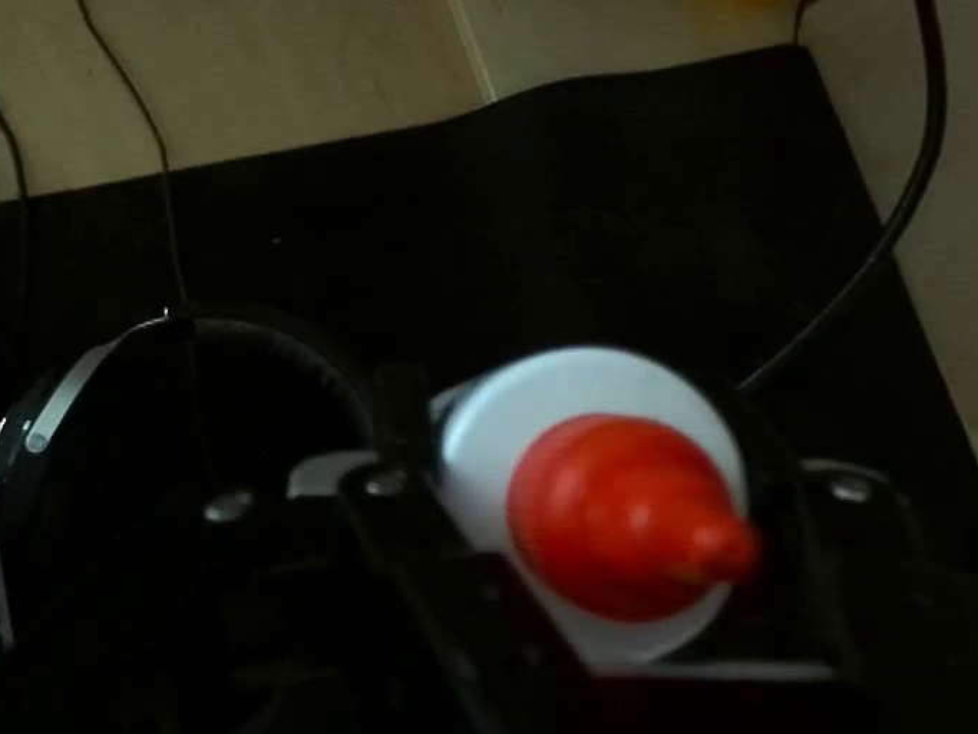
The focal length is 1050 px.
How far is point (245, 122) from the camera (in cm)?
66.5
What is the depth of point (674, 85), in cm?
70.4
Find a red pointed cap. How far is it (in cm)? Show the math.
Pixel: (631, 534)
Edges: (565, 421), (679, 611)
Span in the image = sqrt((679 - 565)^2 + (611 - 421)^2) = 222 px
True span: about 2.7 cm
Depth = focal length * true span / span in the image = 1050 * 2.7 / 222 = 12.8 cm
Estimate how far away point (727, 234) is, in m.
0.68
